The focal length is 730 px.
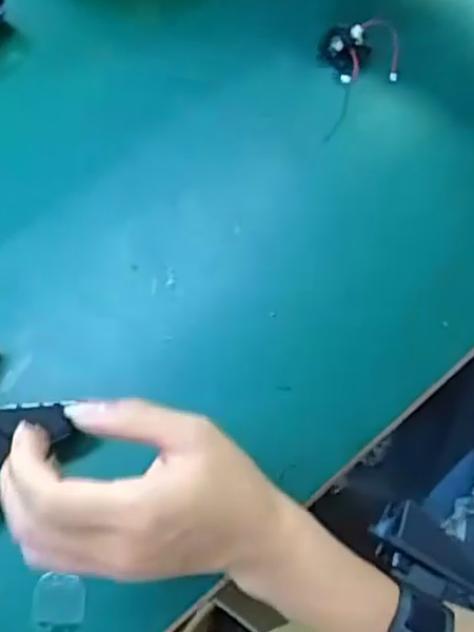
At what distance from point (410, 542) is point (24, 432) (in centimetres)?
21.7

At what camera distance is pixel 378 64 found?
49.8 centimetres

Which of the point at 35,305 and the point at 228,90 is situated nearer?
the point at 35,305

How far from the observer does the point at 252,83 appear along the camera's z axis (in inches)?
20.19

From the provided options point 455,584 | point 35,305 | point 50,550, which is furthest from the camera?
point 35,305

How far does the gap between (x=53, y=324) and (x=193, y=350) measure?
0.296 ft

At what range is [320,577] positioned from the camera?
0.359 m

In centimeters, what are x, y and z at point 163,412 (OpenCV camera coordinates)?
(-3.5, 4.7, 35.1)

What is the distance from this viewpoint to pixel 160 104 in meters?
0.512

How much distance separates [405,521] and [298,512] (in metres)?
0.074

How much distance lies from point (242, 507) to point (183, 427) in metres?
0.048

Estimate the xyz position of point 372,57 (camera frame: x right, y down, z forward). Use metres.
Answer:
(0.091, -0.172, 0.497)

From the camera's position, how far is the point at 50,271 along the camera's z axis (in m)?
0.472

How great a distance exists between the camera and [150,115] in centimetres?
50.8

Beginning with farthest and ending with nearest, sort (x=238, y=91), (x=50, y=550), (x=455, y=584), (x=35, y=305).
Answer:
(x=238, y=91)
(x=35, y=305)
(x=455, y=584)
(x=50, y=550)

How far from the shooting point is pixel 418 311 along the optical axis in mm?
494

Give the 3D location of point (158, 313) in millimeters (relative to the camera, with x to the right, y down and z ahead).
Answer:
(-51, -1, 478)

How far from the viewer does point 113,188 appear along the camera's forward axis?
0.491 meters

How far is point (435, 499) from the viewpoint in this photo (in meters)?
0.545

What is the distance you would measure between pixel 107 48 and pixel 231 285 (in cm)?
19.3

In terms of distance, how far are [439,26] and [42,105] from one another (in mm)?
278

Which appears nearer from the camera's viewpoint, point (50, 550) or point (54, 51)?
point (50, 550)
